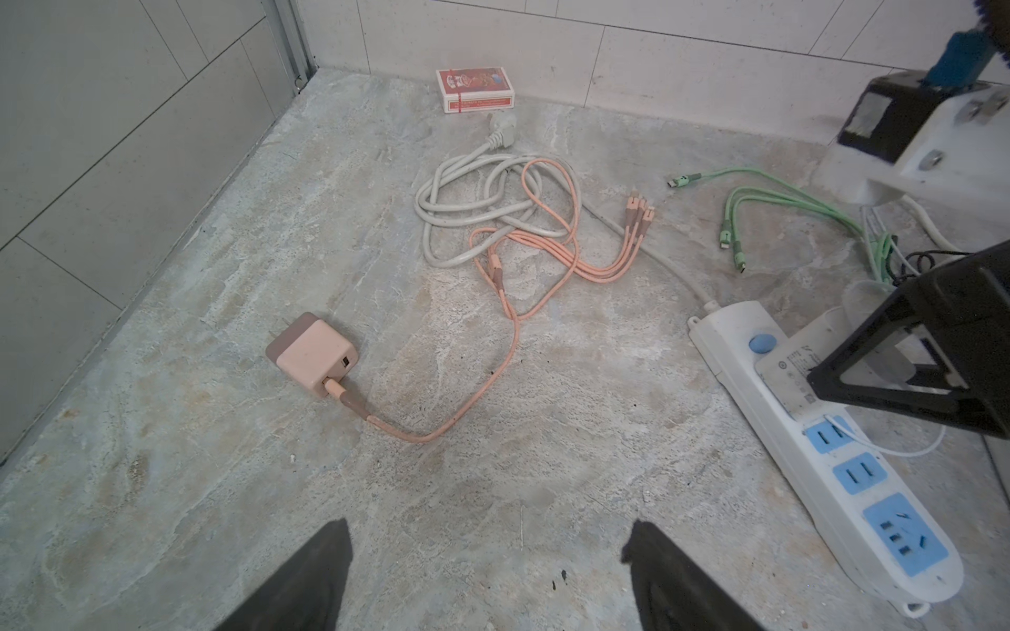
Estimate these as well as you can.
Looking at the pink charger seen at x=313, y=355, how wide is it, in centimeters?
5.0
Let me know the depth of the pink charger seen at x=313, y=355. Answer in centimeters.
24.5
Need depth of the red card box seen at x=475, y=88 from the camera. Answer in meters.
0.437
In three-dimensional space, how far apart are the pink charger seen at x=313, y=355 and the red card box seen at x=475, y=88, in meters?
0.369
